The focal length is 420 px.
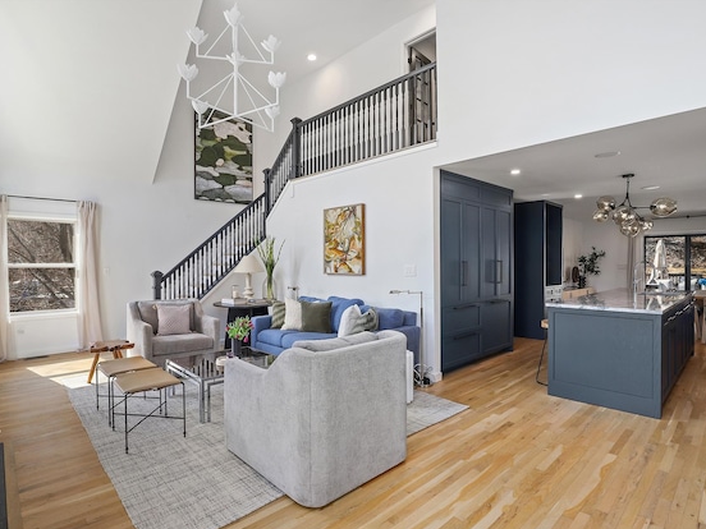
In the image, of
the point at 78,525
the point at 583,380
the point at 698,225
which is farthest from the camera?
the point at 698,225

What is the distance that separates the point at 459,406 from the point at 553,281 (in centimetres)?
473

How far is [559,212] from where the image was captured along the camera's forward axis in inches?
304

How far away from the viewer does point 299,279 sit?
6507 millimetres

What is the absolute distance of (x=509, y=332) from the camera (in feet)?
20.1

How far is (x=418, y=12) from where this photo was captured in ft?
20.4

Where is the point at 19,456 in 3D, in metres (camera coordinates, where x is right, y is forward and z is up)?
(-2.37, 2.91, -1.37)

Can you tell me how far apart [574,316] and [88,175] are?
6.96 metres

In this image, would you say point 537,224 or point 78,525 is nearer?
point 78,525

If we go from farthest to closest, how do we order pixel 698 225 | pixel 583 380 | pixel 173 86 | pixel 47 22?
pixel 698 225 > pixel 173 86 > pixel 47 22 > pixel 583 380

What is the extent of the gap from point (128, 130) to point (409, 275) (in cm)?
471

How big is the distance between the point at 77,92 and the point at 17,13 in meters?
1.01

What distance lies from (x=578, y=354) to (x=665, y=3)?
2963 millimetres

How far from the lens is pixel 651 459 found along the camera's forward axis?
2910 millimetres

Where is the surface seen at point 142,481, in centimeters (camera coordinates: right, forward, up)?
(-132, 259, -136)

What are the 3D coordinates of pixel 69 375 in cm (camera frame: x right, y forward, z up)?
(-346, 501, -135)

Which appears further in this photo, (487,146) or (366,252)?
(366,252)

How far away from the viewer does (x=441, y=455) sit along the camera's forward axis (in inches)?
116

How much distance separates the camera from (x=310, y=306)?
203 inches

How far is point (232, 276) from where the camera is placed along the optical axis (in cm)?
702

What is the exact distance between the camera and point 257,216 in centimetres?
740

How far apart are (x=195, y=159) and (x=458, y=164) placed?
5.11 metres

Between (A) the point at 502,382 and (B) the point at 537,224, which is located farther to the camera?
(B) the point at 537,224
